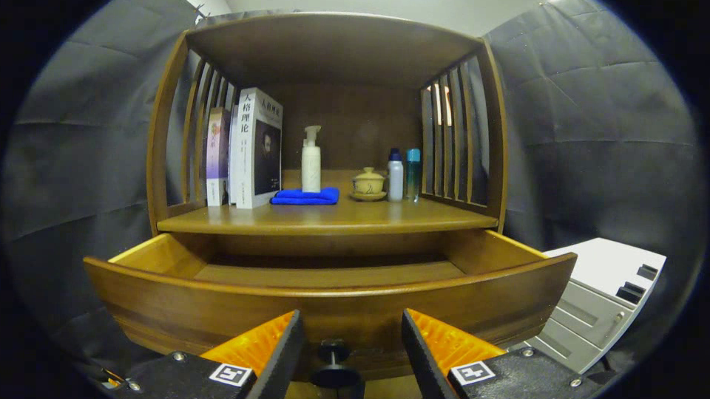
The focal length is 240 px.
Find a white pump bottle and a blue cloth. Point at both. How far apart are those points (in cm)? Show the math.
White pump bottle: at (309, 151), depth ≈ 53.7 cm
Blue cloth: at (289, 196), depth ≈ 50.1 cm
Difference across the image ≈ 12.9 cm
Depth difference = 53.7 - 50.1 = 3.6 cm
Distance = √(difference across the image² + depth difference²) = √(12.9² + 3.6²) = 13.4 cm
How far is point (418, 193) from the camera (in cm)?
60.3
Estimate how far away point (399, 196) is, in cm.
56.2
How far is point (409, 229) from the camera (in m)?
0.325
